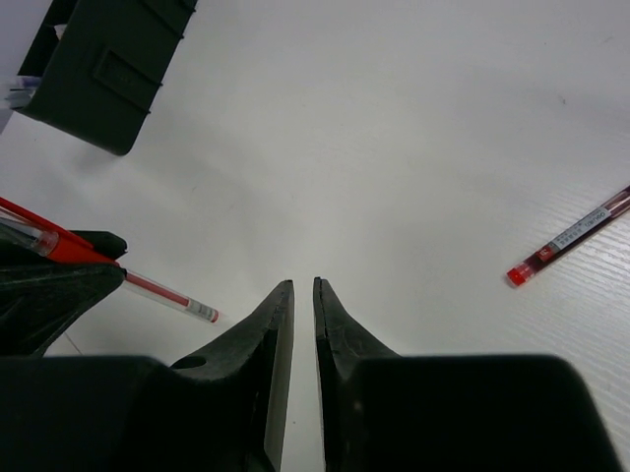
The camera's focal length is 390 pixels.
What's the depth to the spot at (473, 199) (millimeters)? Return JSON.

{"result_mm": 239}

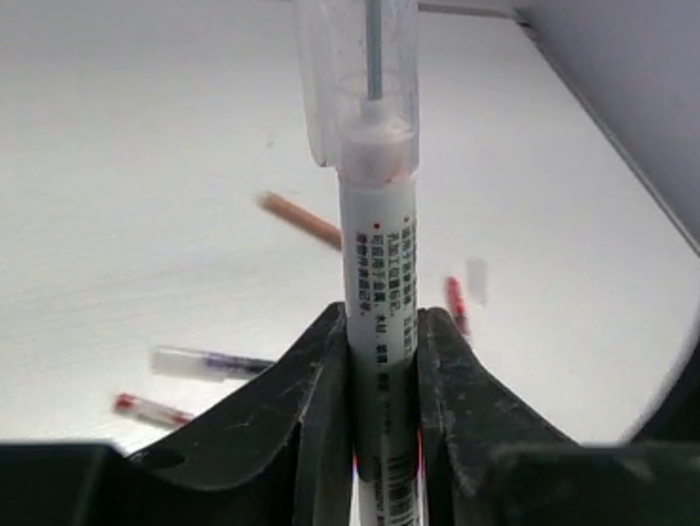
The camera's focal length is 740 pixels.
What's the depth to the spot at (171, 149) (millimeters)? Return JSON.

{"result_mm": 565}

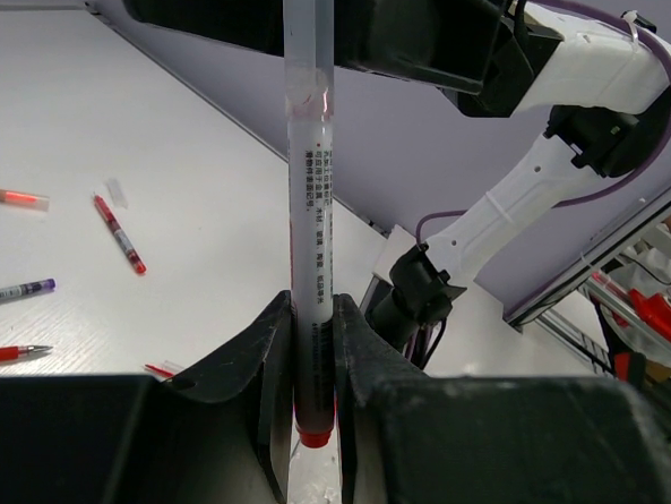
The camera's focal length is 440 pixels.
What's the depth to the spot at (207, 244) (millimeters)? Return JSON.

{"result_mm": 568}

